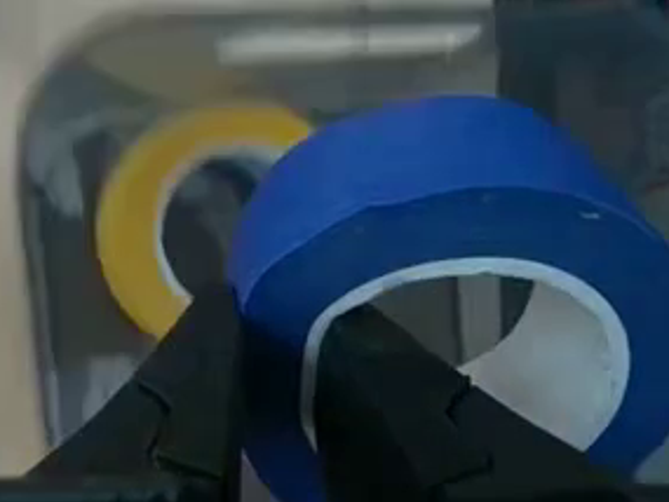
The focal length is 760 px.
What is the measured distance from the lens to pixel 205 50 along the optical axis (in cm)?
20.4

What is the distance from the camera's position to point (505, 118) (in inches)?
3.98

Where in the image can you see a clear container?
(90,87)

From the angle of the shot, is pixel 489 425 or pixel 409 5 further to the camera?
pixel 409 5

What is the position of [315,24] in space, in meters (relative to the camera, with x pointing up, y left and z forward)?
(0.066, 0.006, 0.219)

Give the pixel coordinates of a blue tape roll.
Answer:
(454, 287)

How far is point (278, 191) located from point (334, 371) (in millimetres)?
26

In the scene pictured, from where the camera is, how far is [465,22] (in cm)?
24.2

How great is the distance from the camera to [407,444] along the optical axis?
0.066 m

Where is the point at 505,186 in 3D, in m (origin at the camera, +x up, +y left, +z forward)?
(0.007, -0.018, 0.088)

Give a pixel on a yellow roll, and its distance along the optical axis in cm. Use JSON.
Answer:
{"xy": [146, 216], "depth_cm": 17.8}

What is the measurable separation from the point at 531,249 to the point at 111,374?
0.137m

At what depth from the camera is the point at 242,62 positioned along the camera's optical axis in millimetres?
209

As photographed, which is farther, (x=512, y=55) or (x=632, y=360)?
(x=512, y=55)

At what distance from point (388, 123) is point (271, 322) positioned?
0.030 metres

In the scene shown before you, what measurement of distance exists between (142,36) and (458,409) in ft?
0.507

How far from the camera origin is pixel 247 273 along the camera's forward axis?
0.091m

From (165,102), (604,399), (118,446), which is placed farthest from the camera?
(165,102)

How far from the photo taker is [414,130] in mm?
97

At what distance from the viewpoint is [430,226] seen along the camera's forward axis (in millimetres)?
88
